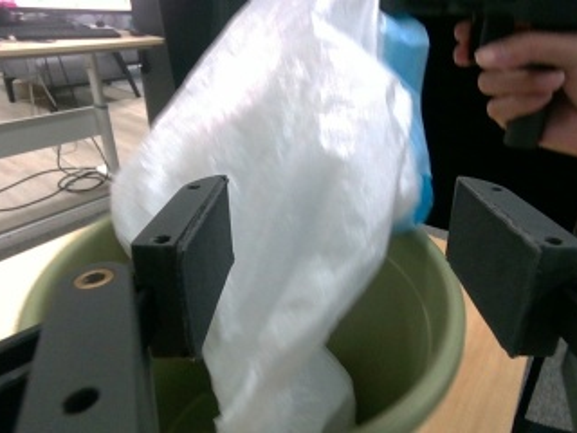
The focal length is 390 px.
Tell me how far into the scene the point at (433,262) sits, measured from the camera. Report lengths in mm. about 219 mm
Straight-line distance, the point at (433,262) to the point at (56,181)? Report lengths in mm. about 2311 mm
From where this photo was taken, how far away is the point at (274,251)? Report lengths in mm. about 189 mm
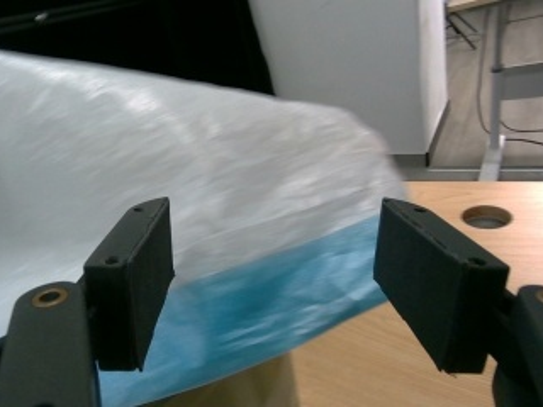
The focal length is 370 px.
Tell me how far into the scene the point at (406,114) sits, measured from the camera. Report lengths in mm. about 1794 mm
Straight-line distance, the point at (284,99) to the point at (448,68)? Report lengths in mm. about 1854 mm
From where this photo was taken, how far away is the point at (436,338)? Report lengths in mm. about 83 mm
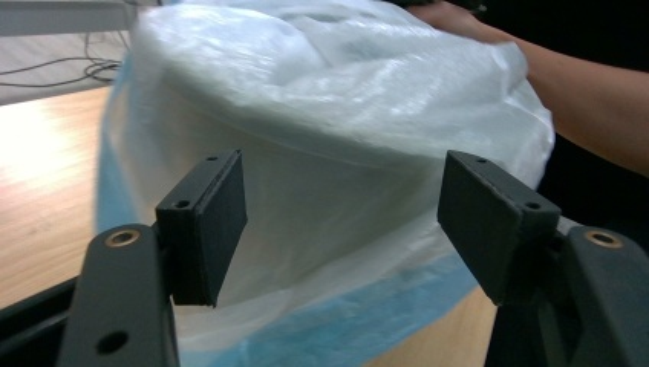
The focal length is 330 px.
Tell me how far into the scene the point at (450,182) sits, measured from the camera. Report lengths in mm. about 105 mm
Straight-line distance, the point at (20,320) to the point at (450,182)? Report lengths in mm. about 109 mm
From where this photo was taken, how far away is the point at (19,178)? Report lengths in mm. about 326 mm
